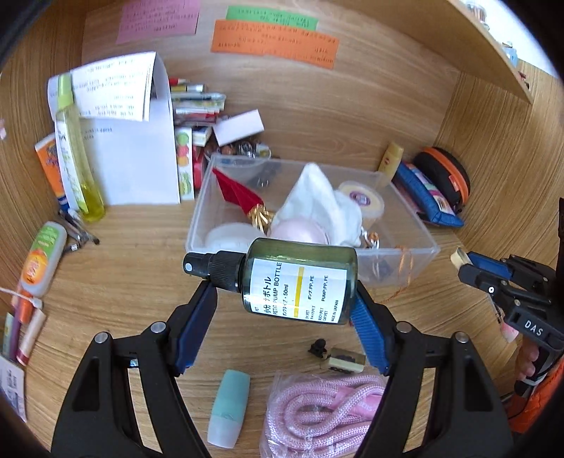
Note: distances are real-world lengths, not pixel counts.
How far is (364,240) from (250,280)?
16.8 cm

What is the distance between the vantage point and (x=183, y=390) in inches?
5.10

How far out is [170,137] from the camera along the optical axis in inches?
8.92

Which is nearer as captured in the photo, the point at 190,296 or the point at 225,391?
the point at 225,391

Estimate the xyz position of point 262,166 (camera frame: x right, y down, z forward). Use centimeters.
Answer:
(-2.7, -8.2, 28.2)

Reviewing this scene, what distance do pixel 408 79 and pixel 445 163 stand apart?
0.19m

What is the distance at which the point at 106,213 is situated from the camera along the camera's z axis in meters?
0.25

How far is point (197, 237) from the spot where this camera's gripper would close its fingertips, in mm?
84

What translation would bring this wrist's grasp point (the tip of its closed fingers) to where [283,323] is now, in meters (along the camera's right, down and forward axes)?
(0.001, 0.059, 0.067)

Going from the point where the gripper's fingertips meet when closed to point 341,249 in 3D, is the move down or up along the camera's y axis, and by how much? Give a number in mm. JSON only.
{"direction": "up", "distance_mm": 25}

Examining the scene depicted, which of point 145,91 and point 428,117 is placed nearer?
point 145,91

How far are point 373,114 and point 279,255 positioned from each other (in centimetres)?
41.1

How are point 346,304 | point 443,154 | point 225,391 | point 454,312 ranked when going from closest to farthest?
point 346,304 < point 225,391 < point 454,312 < point 443,154

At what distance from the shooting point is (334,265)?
9.3cm

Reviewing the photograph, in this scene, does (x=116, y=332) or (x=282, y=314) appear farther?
(x=116, y=332)

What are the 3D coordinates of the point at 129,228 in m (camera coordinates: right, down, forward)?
(-0.207, 0.001, 0.242)

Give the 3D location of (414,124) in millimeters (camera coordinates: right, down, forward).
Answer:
(303, -238, 391)

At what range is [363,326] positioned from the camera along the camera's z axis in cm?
8.5

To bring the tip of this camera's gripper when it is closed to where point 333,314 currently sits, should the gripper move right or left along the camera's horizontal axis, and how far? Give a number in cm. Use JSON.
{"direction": "right", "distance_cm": 2.4}

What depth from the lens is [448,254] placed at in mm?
321

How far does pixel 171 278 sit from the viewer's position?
0.21 meters

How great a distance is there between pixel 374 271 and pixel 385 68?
0.38 meters

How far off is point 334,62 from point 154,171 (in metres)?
0.34

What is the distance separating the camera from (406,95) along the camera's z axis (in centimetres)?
34.1

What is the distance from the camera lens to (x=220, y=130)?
287mm

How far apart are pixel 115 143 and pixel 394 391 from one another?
1.126 feet

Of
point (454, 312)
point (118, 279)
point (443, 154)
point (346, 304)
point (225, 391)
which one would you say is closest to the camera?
point (346, 304)
